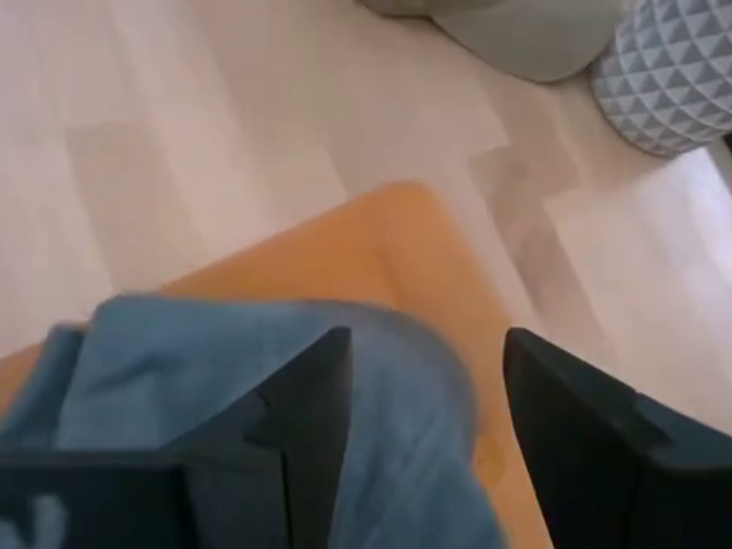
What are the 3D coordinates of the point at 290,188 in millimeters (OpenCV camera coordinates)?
(-46, -53, 305)

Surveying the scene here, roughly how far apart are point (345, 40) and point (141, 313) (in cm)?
25.3

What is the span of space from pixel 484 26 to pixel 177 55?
22.2cm

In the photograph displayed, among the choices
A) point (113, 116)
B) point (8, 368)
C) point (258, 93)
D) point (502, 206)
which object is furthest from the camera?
point (502, 206)

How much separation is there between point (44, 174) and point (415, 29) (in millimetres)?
267

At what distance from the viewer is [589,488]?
7.1 cm

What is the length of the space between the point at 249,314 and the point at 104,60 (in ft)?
0.662

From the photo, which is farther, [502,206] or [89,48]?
[502,206]

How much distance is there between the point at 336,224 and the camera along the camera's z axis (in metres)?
0.308

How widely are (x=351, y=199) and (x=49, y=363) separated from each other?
19.2 centimetres

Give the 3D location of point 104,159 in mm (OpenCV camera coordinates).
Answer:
(-143, -63, 275)

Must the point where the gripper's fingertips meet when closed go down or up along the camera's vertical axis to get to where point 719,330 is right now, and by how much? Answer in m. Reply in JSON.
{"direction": "down", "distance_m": 0.028}

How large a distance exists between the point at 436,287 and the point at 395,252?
0.035 meters

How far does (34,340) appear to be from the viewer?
0.798 feet

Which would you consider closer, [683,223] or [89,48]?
[89,48]

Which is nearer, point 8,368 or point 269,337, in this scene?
point 269,337

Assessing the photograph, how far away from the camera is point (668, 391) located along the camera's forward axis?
1.170 feet

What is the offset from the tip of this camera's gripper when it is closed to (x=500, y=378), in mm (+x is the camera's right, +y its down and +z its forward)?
(72, 50, 205)

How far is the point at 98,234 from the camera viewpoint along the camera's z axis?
0.265 metres

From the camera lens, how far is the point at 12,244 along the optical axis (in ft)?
0.824

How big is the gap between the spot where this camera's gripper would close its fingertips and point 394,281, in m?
0.200

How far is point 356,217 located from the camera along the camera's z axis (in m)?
0.313

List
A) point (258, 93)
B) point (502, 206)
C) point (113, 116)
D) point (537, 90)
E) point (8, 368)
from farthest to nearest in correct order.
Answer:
1. point (537, 90)
2. point (502, 206)
3. point (258, 93)
4. point (113, 116)
5. point (8, 368)

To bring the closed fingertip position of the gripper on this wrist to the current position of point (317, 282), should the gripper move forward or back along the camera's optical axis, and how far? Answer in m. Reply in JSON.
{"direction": "forward", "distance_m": 0.184}

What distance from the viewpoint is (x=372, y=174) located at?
326 mm

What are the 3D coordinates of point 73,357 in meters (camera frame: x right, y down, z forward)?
(-0.101, 0.029, 0.175)

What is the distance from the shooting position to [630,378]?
0.349m
